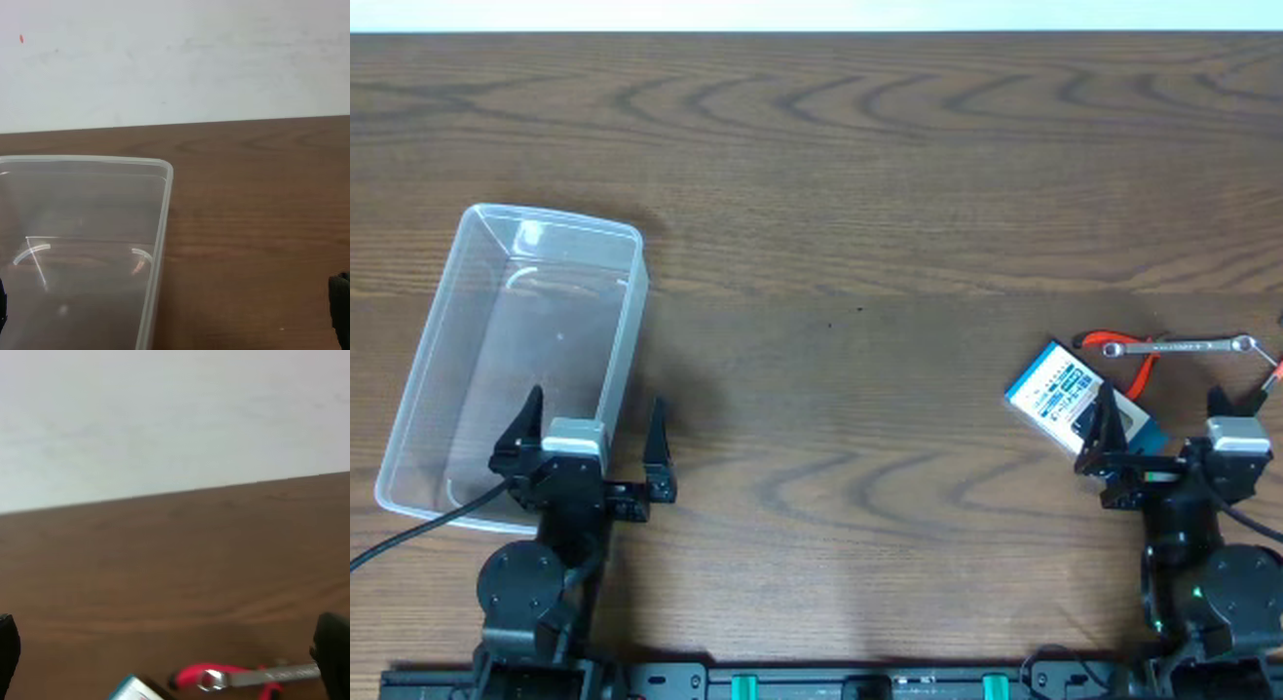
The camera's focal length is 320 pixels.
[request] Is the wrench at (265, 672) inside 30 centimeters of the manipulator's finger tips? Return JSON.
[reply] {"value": true}
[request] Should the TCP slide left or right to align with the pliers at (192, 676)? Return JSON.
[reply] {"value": "right"}
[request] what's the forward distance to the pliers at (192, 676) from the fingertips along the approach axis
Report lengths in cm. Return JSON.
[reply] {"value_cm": 11.6}
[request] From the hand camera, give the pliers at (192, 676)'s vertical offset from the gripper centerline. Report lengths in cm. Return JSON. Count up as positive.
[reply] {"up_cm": -15.6}
